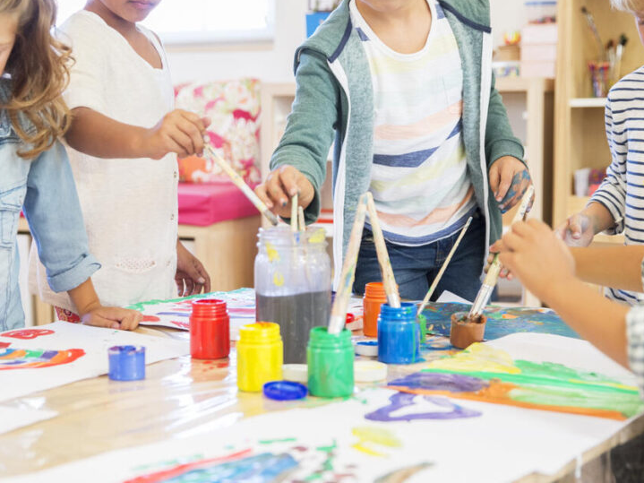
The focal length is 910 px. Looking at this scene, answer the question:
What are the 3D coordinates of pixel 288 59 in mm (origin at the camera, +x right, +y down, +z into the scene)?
(-138, -757, 3772)

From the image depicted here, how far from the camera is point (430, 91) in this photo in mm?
1574

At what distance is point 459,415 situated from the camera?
2.87 ft

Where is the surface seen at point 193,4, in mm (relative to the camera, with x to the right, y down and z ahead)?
(-555, -1025, 3921)

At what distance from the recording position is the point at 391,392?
3.12 ft

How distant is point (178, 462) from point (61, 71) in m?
0.84

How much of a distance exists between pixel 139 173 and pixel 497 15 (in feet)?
6.98

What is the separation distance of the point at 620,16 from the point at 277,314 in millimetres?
2543

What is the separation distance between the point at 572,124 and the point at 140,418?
8.36ft

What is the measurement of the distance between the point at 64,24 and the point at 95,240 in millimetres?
403

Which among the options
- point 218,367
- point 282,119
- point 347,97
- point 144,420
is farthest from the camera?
point 282,119

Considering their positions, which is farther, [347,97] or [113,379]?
[347,97]

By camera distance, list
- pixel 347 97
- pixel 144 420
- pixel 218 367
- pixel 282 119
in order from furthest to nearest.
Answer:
1. pixel 282 119
2. pixel 347 97
3. pixel 218 367
4. pixel 144 420

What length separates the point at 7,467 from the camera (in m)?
0.75

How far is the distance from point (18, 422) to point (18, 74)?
2.28 feet

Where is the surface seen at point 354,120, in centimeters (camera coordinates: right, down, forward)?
(5, -20, 153)

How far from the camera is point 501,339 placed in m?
1.19

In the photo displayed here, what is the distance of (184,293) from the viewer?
1.94 meters

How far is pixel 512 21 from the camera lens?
3.41 m

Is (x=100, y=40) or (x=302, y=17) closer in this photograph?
(x=100, y=40)

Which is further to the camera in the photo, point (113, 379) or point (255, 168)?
point (255, 168)

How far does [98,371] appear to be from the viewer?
3.43ft

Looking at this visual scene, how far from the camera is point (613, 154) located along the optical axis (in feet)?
5.32
